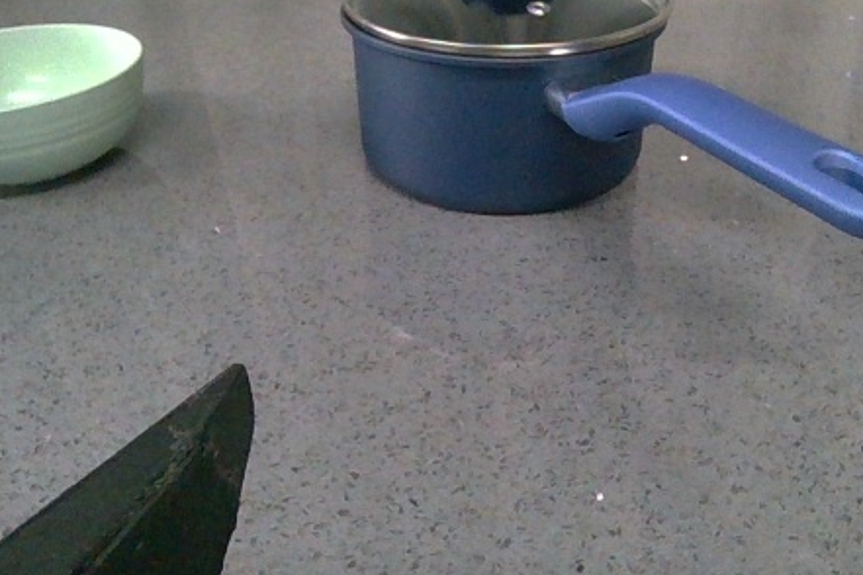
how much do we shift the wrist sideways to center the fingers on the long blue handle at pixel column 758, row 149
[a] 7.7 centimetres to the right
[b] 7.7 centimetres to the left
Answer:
a
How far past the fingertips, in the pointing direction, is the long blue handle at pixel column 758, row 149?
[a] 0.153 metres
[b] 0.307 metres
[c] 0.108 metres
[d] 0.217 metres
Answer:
a
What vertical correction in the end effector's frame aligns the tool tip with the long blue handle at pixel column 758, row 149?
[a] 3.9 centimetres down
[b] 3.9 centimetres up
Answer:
a
